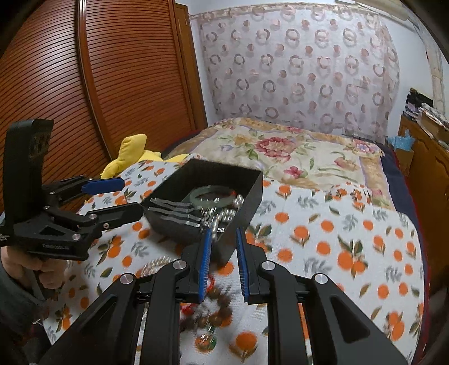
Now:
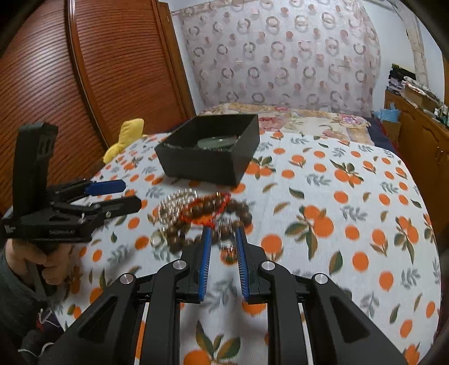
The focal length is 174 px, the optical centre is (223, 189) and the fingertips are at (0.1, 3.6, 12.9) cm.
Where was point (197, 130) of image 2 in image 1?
[193, 176]
